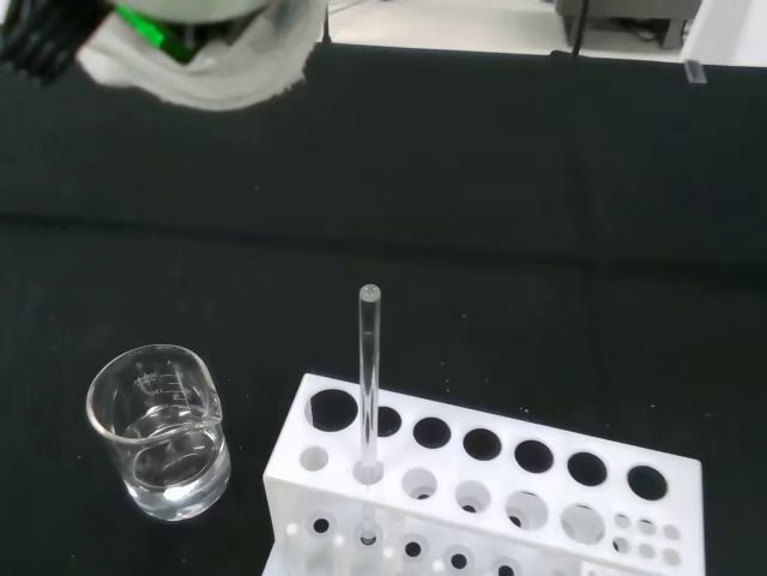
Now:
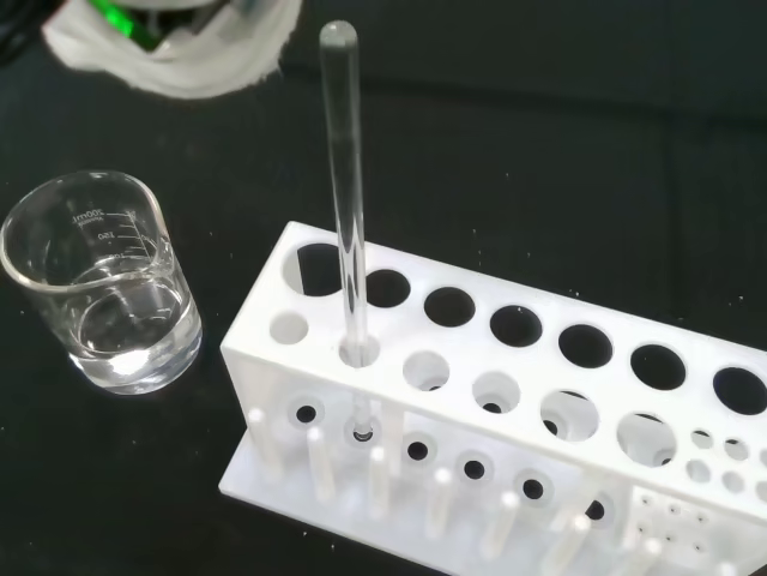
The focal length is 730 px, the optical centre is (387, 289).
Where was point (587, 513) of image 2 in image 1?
out of view
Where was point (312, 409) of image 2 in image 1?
[325, 521]
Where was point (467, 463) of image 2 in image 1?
[453, 556]
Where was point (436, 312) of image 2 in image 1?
[422, 437]
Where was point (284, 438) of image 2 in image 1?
[307, 546]
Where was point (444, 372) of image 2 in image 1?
[431, 483]
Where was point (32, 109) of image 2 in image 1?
[71, 284]
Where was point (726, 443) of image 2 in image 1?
[639, 522]
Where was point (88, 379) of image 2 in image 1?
[140, 509]
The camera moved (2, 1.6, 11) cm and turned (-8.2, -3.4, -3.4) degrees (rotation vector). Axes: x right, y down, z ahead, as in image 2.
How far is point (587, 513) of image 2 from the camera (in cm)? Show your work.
Same point in image 1: out of view, so can't triangulate
Estimated depth ≈ 34.3 cm
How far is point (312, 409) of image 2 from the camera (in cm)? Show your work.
Same point in image 1: (325, 521)
Lens distortion: small
Without the rotation = (325, 521) rotated by (8.2, 3.4, 3.4) degrees = (360, 407)
Shift in x = 360 − 312 = 48 px
Pixels from centre = 360 − 387 = -27 px
Depth = (focal length × move right − pixels from centre × move ahead) ÷ shift = (730 × 2 − (-27) × 11) ÷ 48 = (1460 − (-297)) ÷ 48 = 1757 ÷ 48 = 36.6 cm
